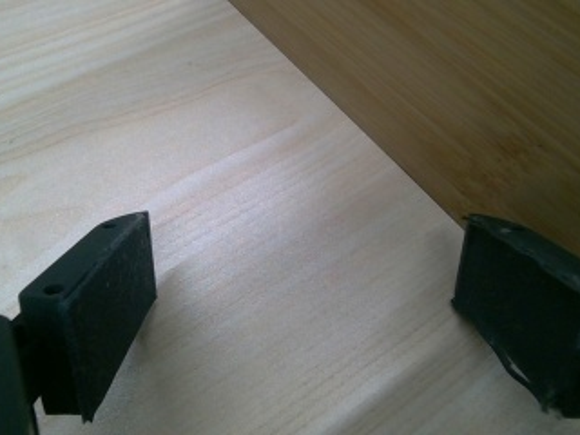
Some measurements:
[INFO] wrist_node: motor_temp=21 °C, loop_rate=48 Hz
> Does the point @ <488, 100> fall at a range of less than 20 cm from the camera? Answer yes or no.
Yes
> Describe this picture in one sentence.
Two black gripper fingers are held apart over a pale wood-grain surface, with a darker brown wood surface in the upper right corner.
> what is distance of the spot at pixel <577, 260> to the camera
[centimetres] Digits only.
8.1
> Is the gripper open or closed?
Open
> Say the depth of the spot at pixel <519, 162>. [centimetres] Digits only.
12.0
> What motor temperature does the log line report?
The log line reports a motor temperature of 21 °C.
